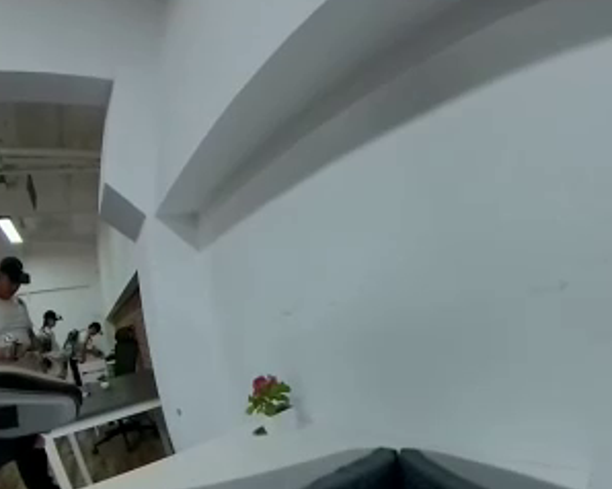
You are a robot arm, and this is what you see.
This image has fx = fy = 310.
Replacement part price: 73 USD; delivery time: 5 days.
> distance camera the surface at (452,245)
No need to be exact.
43 cm
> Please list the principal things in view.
Flowering plant, white walls, white surface, people wearing caps, office chair, ceiling light, dark gripper tips.
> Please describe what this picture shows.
The picture shows a distorted wide-angle view of a white-walled indoor space, with a potted plant on a white surface and several people in the background at the left.
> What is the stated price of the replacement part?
The stated price of the replacement part is 73 USD.
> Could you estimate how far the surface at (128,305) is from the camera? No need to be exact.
349 cm
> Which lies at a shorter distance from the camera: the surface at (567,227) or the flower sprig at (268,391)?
the surface at (567,227)
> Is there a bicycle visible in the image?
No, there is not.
